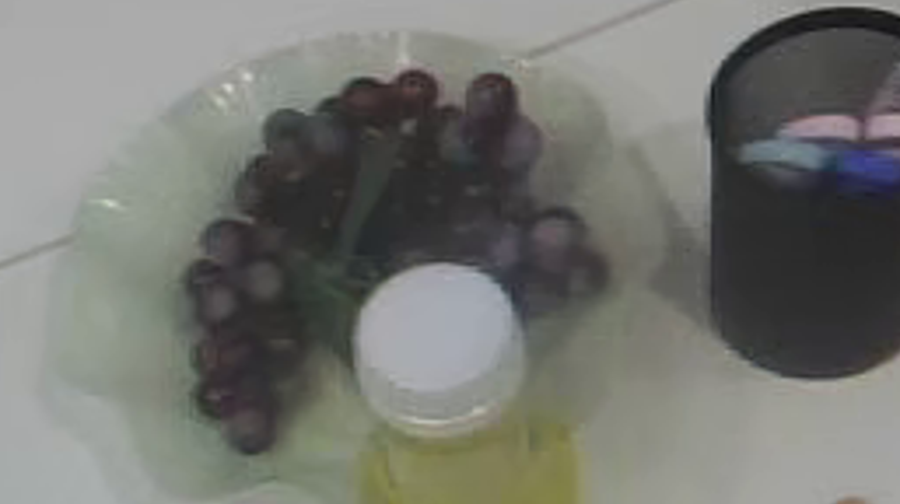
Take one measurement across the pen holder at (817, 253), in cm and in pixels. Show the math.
Real span ≈ 12.6 cm
Edge pixels: (842, 8), (842, 376)
Span in pixels = 376 - 8 = 368 px
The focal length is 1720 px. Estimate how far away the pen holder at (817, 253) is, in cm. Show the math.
Distance from the camera = focal length · real span / span in pixels = 1720 · 12.6 / 368 = 58.9 cm
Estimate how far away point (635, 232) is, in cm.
61.3
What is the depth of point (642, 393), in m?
0.628
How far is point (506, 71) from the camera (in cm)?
65.2
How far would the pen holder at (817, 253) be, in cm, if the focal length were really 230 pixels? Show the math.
Distance from the camera = focal length · real span / span in pixels = 230 · 12.6 / 368 = 7.9 cm
